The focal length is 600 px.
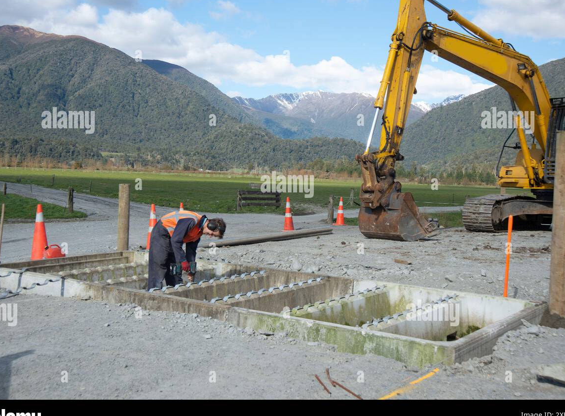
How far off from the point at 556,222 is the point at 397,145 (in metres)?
7.37

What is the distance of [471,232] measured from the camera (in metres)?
17.8

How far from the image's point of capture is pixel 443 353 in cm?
527

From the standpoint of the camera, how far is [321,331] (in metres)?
5.88

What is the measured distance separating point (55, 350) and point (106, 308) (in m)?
1.55

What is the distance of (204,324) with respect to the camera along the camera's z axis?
6.33 meters

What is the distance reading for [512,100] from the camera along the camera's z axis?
1745 centimetres

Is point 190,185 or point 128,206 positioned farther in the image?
point 190,185

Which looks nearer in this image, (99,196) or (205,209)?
(205,209)

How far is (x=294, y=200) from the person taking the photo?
3737cm

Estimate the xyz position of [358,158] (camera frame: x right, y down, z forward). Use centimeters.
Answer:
(182, -118, 1420)

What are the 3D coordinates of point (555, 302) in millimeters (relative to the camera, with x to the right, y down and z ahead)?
(3351, 1164, 7315)

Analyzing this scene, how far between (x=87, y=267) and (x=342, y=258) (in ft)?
16.4

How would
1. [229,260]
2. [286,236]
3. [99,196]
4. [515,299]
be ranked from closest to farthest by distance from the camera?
[515,299], [229,260], [286,236], [99,196]

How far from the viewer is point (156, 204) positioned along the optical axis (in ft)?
94.8

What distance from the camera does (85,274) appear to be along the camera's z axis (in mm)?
8954

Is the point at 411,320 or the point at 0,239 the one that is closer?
the point at 411,320

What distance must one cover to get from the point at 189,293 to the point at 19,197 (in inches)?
892

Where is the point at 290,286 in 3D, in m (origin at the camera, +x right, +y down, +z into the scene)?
(0.11, 1.08, 8.24)

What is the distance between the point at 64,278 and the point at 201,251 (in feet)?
17.6

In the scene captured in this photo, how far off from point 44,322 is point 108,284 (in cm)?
189

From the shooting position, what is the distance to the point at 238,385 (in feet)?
15.2

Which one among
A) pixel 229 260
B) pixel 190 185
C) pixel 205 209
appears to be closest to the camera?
pixel 229 260
